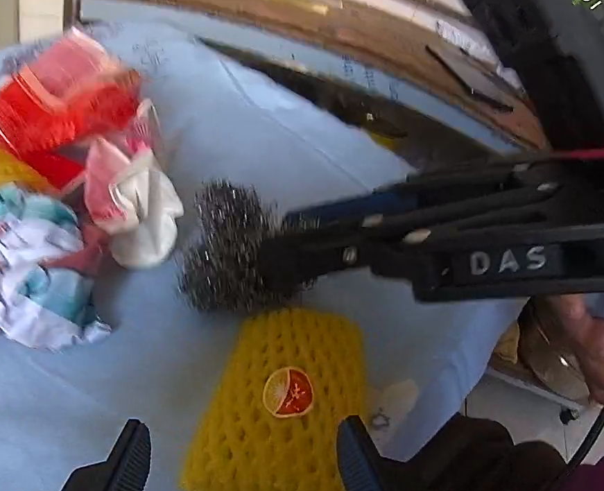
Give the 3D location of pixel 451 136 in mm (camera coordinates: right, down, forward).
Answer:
(188, -140, 502)

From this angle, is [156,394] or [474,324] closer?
[156,394]

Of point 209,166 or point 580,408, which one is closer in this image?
point 209,166

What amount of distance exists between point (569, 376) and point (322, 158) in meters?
0.772

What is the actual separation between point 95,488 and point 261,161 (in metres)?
0.236

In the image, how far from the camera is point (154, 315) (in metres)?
0.173

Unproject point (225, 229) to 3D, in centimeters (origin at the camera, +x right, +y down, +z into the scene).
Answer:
(-3.2, -0.7, 17.9)

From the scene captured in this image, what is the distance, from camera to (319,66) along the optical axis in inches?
18.64

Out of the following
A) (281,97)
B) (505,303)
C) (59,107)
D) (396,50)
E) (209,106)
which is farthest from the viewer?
(396,50)

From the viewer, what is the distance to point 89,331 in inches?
5.84

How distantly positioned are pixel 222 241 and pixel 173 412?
0.235 ft

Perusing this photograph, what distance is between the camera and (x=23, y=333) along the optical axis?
12.4 centimetres

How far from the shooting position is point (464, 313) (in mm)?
220

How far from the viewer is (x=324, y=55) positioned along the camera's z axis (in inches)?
18.06

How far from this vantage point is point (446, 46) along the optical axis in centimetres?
66.2

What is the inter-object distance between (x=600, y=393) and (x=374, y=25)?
56.4 centimetres

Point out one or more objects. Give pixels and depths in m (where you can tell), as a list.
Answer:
- crumpled printed paper (21,266): 0.124 m
- yellow foam net (285,405)
- pink-and-white carton (132,204): 0.166 m

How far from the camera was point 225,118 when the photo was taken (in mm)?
313
